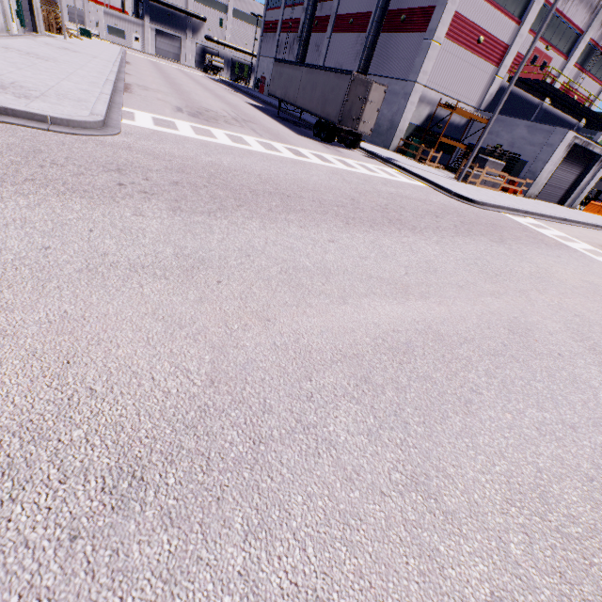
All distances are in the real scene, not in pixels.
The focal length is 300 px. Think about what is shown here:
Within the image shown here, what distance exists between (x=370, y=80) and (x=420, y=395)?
20608 millimetres

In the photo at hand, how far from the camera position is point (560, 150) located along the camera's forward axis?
2212 cm

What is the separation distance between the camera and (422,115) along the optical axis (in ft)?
82.3

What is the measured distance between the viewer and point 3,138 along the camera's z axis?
6.04 meters

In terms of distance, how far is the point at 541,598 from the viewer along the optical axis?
207 centimetres

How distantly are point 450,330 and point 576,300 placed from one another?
17.6 feet

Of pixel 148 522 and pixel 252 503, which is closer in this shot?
pixel 148 522

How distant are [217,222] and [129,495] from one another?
4.55 m

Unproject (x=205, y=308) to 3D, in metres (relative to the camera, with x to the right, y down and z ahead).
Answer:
(-1.12, 0.09, 3.54)

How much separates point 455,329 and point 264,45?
60994 mm

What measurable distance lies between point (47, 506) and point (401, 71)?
31.5 meters

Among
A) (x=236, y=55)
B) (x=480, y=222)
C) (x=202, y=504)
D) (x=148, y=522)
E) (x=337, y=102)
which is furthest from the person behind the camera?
(x=236, y=55)

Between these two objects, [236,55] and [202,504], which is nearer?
[202,504]

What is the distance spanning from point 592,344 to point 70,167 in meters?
10.4

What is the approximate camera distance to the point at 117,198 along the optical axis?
17.2 ft

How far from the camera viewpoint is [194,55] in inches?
2633

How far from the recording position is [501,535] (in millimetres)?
2340

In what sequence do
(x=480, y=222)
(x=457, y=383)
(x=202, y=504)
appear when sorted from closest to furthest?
(x=202, y=504) < (x=457, y=383) < (x=480, y=222)

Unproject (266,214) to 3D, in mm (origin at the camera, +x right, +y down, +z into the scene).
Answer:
(-746, -1870, 6539)

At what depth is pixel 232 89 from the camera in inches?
1628

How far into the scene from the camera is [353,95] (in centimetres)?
1797

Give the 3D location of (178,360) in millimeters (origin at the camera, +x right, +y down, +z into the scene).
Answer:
(-1162, 565, 2850)

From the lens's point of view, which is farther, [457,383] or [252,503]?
[457,383]
